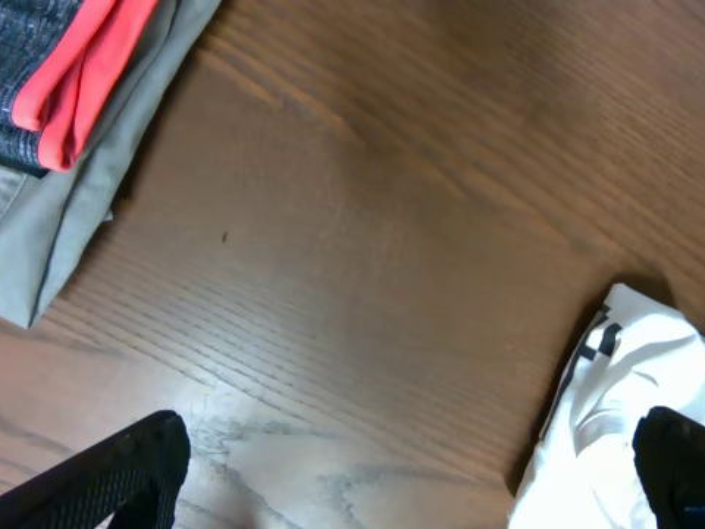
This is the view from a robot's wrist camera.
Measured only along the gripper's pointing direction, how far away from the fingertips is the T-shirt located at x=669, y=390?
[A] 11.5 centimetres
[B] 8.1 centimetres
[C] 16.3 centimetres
[C] 16.3 centimetres
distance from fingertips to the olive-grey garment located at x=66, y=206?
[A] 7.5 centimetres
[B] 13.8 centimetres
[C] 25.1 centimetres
[C] 25.1 centimetres
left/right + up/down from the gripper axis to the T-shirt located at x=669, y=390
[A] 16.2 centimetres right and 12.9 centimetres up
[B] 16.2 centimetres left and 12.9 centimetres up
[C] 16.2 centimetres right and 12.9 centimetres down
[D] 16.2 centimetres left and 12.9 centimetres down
[C] 16.2 centimetres right and 12.9 centimetres down
